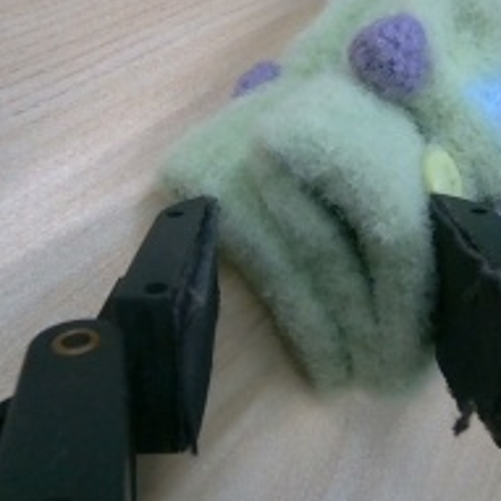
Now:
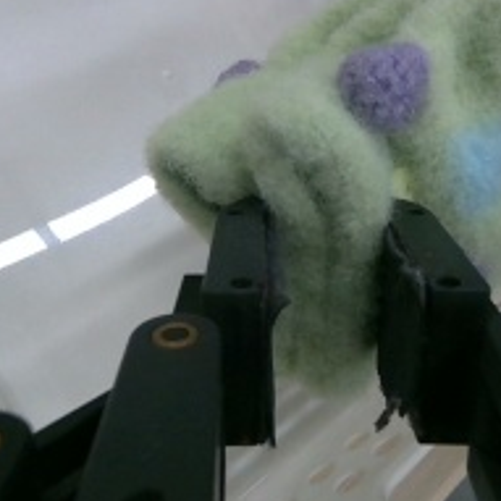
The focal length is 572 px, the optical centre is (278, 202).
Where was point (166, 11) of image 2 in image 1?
out of view
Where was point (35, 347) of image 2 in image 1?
out of view
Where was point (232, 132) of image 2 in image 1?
moved
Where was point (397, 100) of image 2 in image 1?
moved
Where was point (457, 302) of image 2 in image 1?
on the gripper
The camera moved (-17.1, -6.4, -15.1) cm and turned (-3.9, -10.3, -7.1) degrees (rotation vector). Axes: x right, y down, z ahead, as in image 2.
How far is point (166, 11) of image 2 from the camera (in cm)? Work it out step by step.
Same point in image 1: out of view, so can't triangulate
Estimated depth ≈ 22.2 cm
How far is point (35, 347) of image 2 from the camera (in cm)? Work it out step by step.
Same point in image 1: out of view, so can't triangulate
Estimated depth ≈ 16.5 cm
